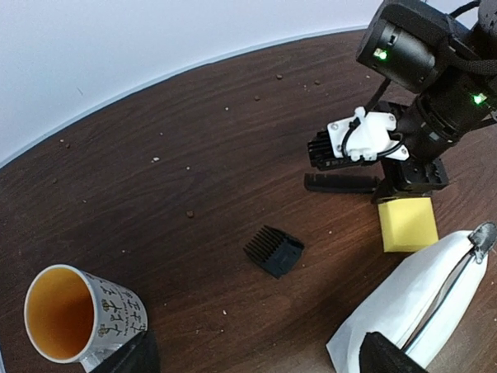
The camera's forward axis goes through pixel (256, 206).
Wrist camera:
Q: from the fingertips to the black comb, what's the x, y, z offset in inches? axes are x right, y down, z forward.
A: 0.7, -0.1, 9.1
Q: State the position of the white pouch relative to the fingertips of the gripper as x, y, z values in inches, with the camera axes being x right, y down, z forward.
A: 5.6, 1.4, 4.5
